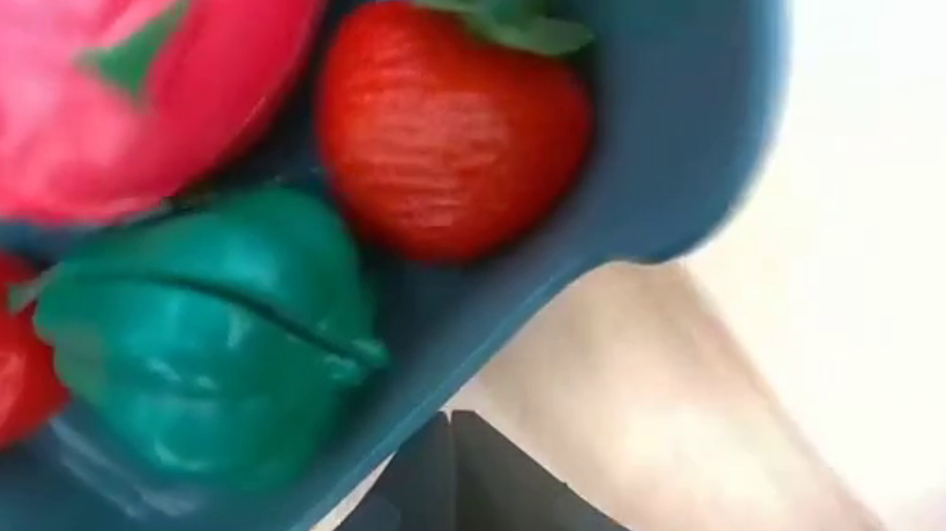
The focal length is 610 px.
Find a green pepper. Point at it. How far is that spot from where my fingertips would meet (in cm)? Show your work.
Where the fingertips would meet: pixel (454, 429), depth ≈ 10.9 cm
Green pepper: pixel (206, 343), depth ≈ 10.1 cm
Ahead = object depth - fingertip depth = 10.1 - 10.9 = -0.8 cm
Right of the fingertips ≈ -4.2 cm
Down from the fingertips ≈ -1.6 cm
Distance = √(ahead² + right² + down²) = √((-0.8)² + (-4.2)² + (-1.6)²) = 4.6 cm
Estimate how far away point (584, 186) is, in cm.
10.8
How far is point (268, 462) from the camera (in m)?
0.113
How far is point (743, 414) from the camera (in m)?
0.126
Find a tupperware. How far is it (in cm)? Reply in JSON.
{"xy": [623, 156], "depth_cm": 10.5}
